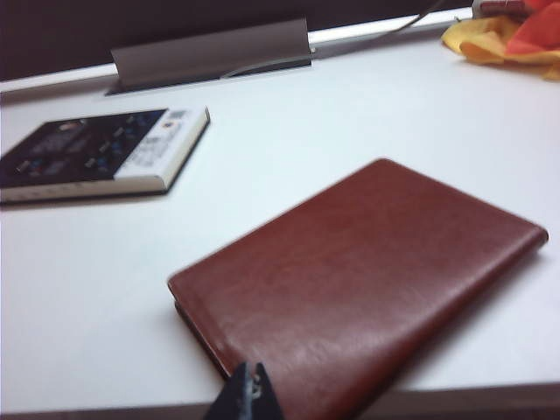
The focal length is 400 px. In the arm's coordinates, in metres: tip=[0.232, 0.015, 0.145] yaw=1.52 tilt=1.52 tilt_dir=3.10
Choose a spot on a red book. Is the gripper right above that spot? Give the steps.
Red book: at (359, 280)
Spot straight below the gripper: below the picture
Error right in the picture ≈ 0.032 m
Error up in the picture ≈ 0.124 m
Picture right, in the arm's axes = (cos(yaw), sin(yaw)) = (cos(1.52), sin(1.52)) = (0.051, 0.999)
Picture up, in the arm's axes = (-sin(yaw), cos(yaw)) = (-0.999, 0.051)
Move = error right × picture right + error up × picture up = 0.032 × (0.051, 0.999) + 0.124 × (-0.999, 0.051) = (-0.122, 0.038) m
Target = tip + move = (0.232, 0.015) + (-0.122, 0.038) = (0.110, 0.053) m
Distance to move = √((-0.122)² + 0.038²) = 0.128 m
Lined up (within 0.02 m)? 0.128 ≥ 0.02, so no
